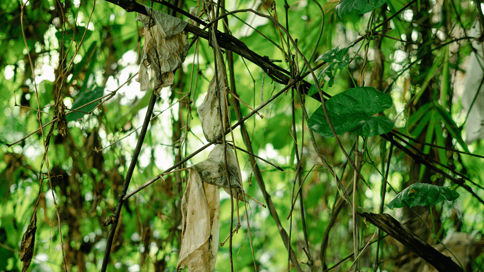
sensor-to-green leaf near x=354, y=113 distance: 68.6 centimeters
sensor-to-shredded plastic debris near x=161, y=49 distance: 63.7 centimeters
sensor-to-spot at x=363, y=111 distance: 68.8 centimeters
sensor-to-spot at x=187, y=211 distance: 62.1 centimeters
